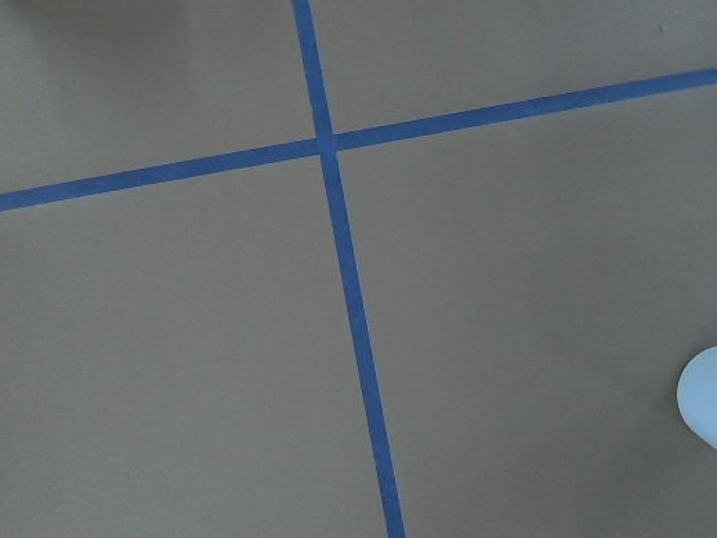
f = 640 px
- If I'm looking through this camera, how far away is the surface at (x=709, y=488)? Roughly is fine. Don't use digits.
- three hundred seventy millimetres
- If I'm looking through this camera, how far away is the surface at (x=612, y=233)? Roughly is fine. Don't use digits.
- three hundred seventy-three millimetres
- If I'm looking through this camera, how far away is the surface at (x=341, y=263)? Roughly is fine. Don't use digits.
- three hundred seventy-four millimetres
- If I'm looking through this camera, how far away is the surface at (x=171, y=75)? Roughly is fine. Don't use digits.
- three hundred seventy-seven millimetres
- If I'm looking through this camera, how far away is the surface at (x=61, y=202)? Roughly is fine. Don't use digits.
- three hundred seventy-five millimetres
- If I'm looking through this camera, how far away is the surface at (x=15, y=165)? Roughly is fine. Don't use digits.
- three hundred seventy-six millimetres
